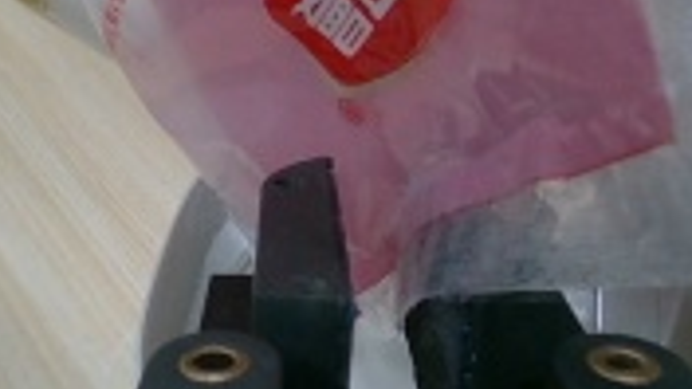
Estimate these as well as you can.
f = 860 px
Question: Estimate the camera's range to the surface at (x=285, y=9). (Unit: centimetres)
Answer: 9.2 centimetres

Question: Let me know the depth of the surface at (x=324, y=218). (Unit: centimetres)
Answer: 9.0 centimetres

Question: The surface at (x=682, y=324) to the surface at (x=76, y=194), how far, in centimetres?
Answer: 27.8 centimetres

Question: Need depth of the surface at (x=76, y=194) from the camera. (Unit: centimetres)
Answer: 32.1 centimetres

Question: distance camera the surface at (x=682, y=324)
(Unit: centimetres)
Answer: 7.6 centimetres

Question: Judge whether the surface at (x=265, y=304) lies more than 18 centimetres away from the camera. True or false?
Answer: false

